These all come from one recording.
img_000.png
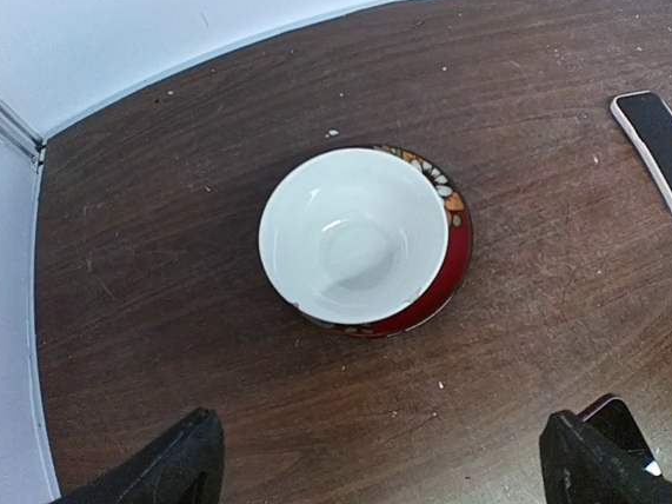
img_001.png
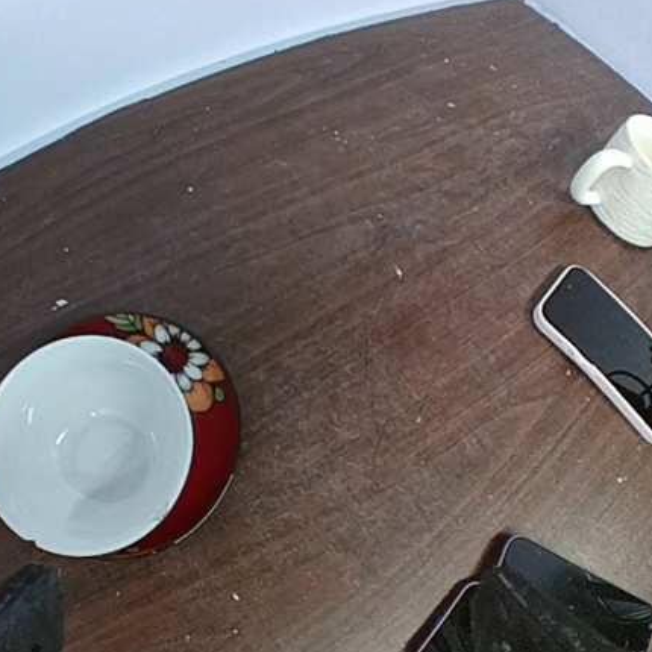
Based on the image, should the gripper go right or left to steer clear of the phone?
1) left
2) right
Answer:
1) left
